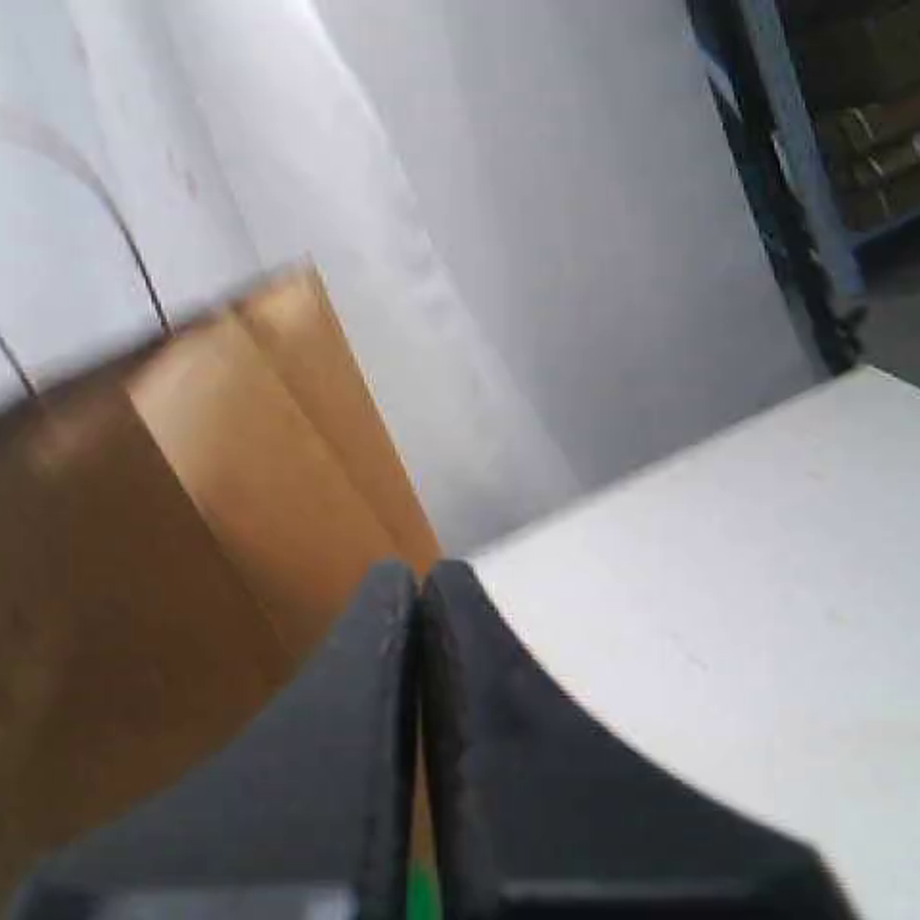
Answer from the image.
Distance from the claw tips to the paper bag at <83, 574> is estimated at 20.7 centimeters.
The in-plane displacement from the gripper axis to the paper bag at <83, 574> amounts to 10.1 centimeters to the left and 7.6 centimeters down.
